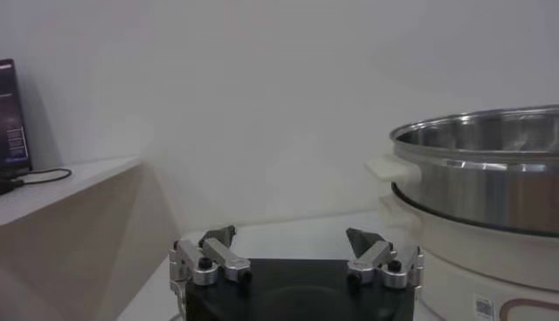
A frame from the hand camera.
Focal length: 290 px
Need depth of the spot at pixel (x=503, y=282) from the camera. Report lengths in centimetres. Roughly 27.4 centimetres.
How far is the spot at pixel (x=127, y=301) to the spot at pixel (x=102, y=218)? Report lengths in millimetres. I get 242 millimetres.
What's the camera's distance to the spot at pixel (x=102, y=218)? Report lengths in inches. Around 29.0 inches.
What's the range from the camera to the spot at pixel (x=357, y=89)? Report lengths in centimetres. About 62.0 centimetres from the camera.
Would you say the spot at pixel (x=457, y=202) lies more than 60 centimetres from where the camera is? No.
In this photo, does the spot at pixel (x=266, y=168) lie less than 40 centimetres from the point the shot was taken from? No.
